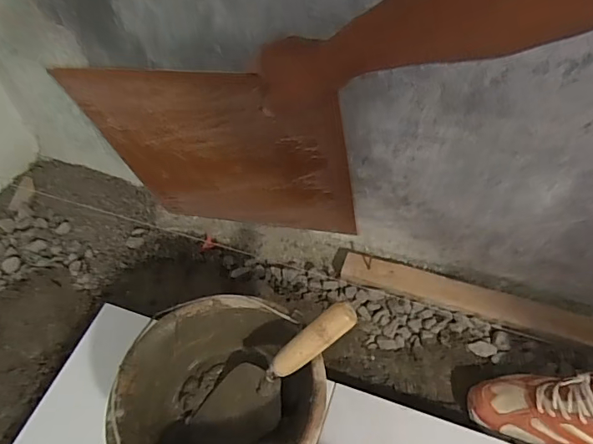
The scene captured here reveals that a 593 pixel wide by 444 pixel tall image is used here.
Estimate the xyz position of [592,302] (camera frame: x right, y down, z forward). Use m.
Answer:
(0.516, 0.140, 0.818)

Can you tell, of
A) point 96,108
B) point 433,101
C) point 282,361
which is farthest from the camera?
point 96,108

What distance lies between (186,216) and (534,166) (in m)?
0.654

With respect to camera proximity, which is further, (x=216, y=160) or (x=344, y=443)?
(x=216, y=160)

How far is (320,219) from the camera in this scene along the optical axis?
0.848 m

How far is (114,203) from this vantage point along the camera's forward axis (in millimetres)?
993

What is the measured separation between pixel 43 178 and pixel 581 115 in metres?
1.020

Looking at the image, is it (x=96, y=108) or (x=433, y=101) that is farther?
(x=96, y=108)

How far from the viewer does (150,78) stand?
2.013 ft

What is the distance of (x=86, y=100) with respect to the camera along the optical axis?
26.88 inches

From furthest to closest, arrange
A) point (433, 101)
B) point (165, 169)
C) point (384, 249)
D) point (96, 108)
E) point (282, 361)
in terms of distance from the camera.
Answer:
point (384, 249)
point (165, 169)
point (96, 108)
point (433, 101)
point (282, 361)

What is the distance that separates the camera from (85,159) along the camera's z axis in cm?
105.5

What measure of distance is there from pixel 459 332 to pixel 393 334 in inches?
4.33

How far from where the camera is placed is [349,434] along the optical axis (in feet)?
2.185

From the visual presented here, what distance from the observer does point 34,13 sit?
76.3 centimetres

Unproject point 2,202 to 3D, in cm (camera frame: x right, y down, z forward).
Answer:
(-64.2, -4.3, 102.4)

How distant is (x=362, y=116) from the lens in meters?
0.680

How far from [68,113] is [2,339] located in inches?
17.67

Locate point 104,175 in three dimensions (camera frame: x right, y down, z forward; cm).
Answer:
(-43.2, -10.4, 105.8)

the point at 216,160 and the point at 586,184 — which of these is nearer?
the point at 586,184

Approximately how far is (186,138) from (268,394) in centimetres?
38.8

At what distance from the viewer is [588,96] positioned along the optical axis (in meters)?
0.547

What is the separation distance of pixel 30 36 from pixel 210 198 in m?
0.412
